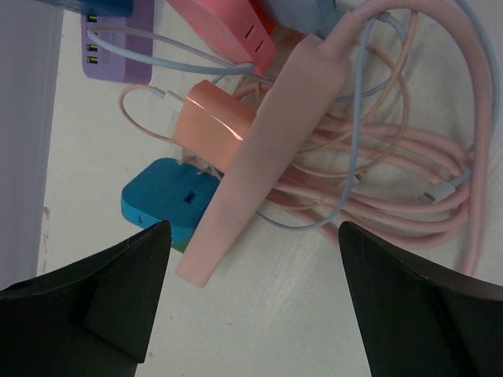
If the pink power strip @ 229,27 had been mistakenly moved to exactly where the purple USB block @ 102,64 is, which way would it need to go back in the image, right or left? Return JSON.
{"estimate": "right"}
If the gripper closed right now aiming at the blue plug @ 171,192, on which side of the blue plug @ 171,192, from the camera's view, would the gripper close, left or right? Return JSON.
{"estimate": "right"}
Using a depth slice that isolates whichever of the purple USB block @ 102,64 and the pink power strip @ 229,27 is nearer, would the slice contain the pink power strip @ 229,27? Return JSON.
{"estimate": "yes"}
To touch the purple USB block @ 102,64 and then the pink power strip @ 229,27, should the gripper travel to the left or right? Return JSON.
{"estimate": "right"}
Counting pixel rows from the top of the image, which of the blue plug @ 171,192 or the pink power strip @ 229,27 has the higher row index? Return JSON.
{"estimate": "the blue plug"}
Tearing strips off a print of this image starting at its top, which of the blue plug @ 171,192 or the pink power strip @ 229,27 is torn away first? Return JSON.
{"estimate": "the pink power strip"}
